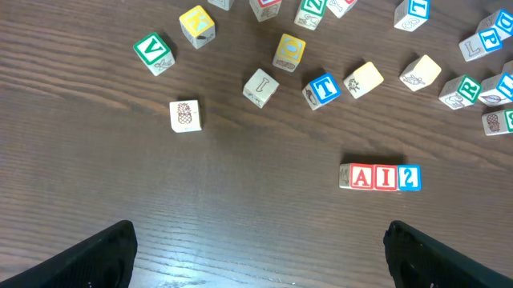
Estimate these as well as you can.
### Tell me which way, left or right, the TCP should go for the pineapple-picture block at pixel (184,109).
left

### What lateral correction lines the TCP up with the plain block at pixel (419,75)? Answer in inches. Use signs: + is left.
-8.1

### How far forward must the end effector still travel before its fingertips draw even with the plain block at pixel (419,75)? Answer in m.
0.264

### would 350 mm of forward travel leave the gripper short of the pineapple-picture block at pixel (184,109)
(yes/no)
no

